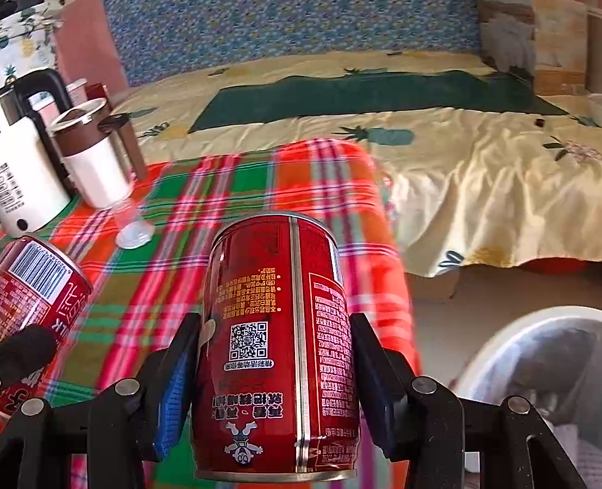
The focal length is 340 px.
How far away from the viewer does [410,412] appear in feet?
0.237

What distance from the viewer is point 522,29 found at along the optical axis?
0.772 m

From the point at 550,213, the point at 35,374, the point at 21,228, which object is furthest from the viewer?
the point at 550,213

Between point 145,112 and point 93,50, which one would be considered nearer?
point 145,112

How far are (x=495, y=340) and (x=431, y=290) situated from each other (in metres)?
0.570

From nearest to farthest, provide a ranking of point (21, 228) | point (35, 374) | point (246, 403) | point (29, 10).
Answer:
point (246, 403) → point (35, 374) → point (21, 228) → point (29, 10)

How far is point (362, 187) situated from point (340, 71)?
0.915 m

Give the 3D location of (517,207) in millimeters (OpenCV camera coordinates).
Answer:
(386, -62, 502)

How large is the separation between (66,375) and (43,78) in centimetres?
39.9

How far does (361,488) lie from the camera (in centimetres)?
14.3

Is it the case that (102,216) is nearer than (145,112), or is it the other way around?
(102,216)

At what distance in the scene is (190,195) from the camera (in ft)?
1.257

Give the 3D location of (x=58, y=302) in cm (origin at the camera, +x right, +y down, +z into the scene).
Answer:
(-11.1, 2.8, 12.3)

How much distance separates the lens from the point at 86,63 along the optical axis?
1.232 metres

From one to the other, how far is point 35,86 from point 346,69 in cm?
104.3

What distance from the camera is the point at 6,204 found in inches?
13.49

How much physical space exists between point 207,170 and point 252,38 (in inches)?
44.10

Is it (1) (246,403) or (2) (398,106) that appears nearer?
(1) (246,403)

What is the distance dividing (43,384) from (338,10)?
146.1 centimetres

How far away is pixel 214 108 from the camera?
0.904m

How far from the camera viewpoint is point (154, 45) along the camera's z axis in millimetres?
1236

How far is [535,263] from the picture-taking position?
0.786 m

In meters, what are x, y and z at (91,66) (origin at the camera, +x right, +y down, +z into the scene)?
(-1.020, -0.890, 1.247)
